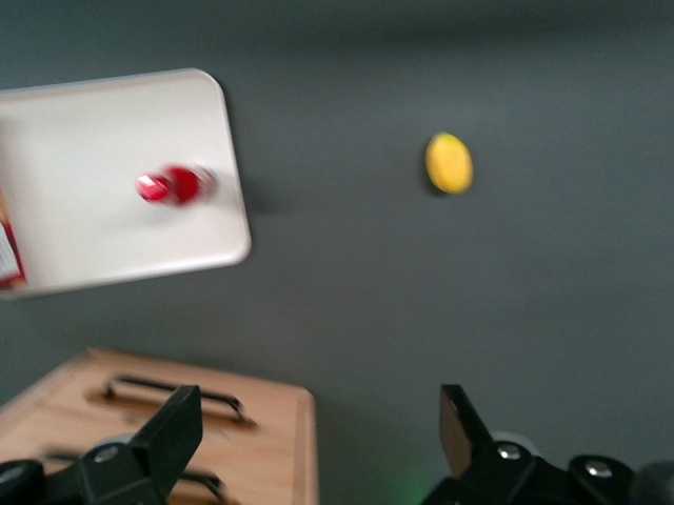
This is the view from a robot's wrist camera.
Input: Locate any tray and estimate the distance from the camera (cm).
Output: (96, 138), 54.9 cm
